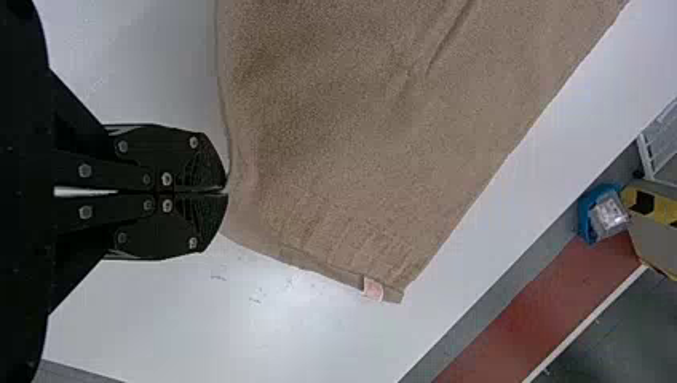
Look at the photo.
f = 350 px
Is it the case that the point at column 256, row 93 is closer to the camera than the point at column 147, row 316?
Yes.

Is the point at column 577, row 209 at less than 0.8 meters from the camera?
No.

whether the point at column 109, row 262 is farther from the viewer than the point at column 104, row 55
Yes.

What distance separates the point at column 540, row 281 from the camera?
Approximately 2.04 meters.

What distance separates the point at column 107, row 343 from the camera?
Approximately 0.31 meters.

